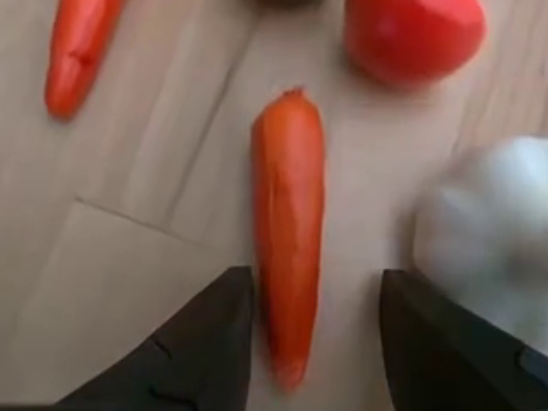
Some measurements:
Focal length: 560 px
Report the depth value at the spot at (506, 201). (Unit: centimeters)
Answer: Depth: 9.5 centimeters.
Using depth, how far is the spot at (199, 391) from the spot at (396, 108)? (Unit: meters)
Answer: 0.076 meters
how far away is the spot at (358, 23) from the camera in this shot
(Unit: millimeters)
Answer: The spot at (358, 23) sits about 104 millimeters away.
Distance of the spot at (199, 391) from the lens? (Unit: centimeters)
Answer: I'd say 6.1 centimeters.
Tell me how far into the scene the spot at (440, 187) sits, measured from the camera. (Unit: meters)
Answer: Close to 0.107 meters.
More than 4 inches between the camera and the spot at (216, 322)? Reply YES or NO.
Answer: NO
